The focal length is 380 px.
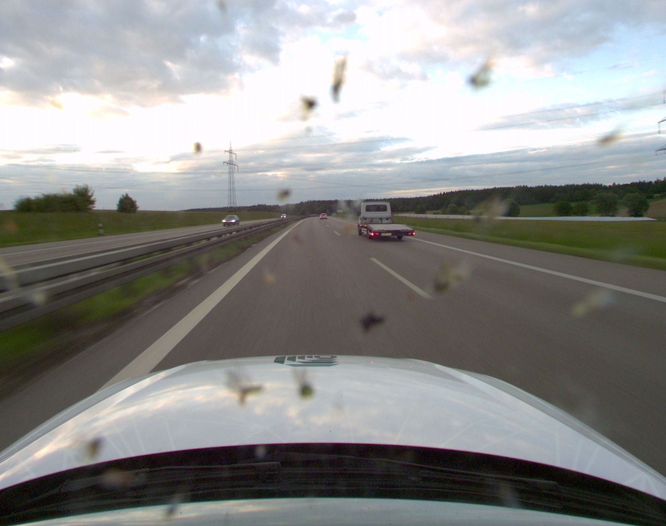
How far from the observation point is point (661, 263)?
11133 millimetres

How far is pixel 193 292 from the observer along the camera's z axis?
24.3ft

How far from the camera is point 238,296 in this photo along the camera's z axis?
7.10 meters

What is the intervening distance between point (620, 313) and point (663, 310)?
31.3 inches

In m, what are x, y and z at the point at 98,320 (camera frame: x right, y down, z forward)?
(-3.41, 0.82, 5.44)

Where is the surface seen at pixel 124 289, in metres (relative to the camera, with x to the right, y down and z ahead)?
(-4.11, 0.51, 7.37)

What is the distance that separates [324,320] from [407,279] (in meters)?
3.80

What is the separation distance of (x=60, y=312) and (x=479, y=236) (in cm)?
2050

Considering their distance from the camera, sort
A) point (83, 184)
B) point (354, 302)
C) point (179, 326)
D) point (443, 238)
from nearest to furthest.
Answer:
point (179, 326) → point (354, 302) → point (443, 238) → point (83, 184)

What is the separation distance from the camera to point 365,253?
14.5m

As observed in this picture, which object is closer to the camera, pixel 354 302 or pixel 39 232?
pixel 354 302

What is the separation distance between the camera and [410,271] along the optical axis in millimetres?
9963

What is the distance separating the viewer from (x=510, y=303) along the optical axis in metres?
6.69

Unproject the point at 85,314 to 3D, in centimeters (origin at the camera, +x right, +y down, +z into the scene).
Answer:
(-355, 73, 536)

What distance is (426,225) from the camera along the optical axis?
3720 centimetres

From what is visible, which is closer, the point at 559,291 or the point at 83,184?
the point at 559,291

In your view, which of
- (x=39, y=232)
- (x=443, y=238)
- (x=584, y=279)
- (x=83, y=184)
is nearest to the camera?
(x=584, y=279)

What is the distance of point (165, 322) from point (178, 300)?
4.53ft

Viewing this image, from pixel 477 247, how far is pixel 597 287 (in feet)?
29.3

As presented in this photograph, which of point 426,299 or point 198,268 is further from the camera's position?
point 198,268

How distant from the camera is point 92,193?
165 ft

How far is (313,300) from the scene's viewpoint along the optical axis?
677cm

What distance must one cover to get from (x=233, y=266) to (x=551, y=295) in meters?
7.66
